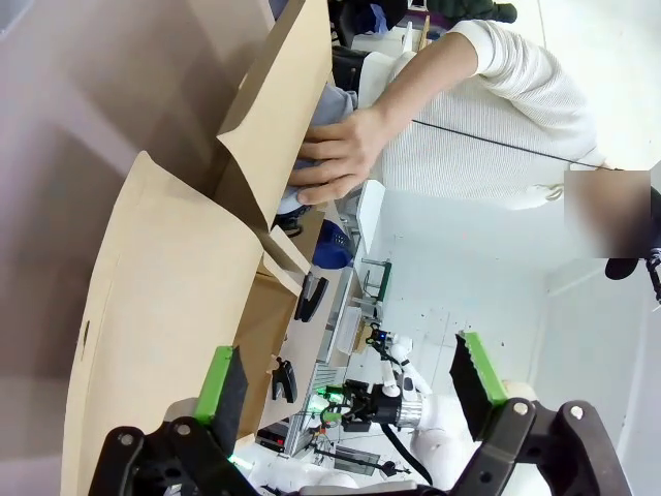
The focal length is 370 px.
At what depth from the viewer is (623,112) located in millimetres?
2066

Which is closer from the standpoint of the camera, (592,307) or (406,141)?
(406,141)

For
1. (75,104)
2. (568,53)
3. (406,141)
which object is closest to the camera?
(75,104)

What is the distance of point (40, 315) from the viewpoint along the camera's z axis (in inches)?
8.40

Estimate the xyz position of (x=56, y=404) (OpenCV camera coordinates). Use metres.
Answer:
(-0.226, 0.125, 0.232)

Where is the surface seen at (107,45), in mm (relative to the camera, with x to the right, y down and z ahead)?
(-165, -154, 213)

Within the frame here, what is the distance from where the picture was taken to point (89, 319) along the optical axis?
0.18 m

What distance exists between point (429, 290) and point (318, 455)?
199.4 centimetres

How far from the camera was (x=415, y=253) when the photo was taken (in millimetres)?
3788

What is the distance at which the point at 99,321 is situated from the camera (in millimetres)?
186

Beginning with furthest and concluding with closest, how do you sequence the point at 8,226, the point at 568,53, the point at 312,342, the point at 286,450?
the point at 568,53
the point at 286,450
the point at 312,342
the point at 8,226

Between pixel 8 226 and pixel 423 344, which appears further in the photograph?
pixel 423 344

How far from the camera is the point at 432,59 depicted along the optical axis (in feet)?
1.55

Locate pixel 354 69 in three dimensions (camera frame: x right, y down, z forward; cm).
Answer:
(5.3, -39.9, 74.6)

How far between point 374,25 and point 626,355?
114.41 inches

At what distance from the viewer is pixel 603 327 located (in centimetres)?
243.8

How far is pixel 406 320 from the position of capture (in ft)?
12.01

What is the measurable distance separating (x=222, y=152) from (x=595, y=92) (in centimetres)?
297.3

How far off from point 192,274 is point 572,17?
135.52 inches

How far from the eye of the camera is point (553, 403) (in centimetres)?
269.3

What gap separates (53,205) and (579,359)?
135.55 inches

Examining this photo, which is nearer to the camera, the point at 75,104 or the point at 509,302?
the point at 75,104

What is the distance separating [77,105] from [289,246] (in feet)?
0.98
